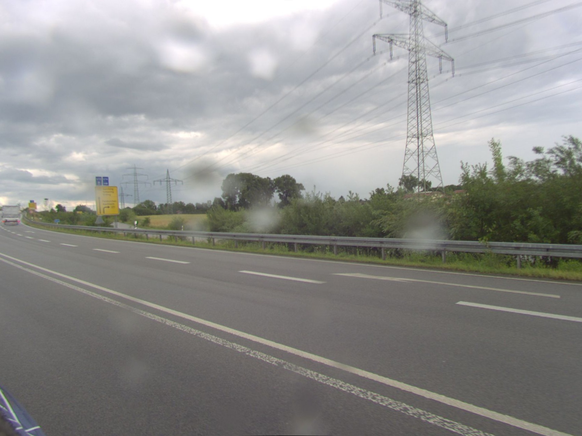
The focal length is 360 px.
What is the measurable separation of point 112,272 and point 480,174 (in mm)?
15904

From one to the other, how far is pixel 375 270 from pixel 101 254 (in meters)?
12.3

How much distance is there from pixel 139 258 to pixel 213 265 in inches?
183

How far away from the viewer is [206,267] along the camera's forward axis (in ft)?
37.8

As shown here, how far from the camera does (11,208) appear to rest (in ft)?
195

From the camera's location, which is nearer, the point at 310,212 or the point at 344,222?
the point at 344,222

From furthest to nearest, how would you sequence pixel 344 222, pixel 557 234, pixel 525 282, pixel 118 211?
pixel 118 211, pixel 344 222, pixel 557 234, pixel 525 282

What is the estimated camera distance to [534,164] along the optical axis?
1410 cm

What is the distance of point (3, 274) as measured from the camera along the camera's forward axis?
10.5 meters

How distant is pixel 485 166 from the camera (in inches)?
670

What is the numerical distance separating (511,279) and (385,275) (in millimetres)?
3012

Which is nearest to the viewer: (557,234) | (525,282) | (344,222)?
(525,282)

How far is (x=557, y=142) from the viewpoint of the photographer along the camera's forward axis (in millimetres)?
13652

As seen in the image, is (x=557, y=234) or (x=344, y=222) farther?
(x=344, y=222)

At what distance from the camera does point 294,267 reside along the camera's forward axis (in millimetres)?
11074

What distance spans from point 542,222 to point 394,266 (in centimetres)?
560

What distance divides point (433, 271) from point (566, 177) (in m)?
8.12

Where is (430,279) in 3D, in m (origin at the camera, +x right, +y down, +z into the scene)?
(3.32, 1.43, 8.67)

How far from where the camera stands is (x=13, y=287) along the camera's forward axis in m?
8.19

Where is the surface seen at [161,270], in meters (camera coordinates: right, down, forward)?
(-3.91, 1.54, 10.95)

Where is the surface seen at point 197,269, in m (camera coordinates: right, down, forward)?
(-2.81, 1.51, 10.92)

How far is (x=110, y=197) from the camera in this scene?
36.2 m

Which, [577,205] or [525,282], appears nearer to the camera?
[525,282]
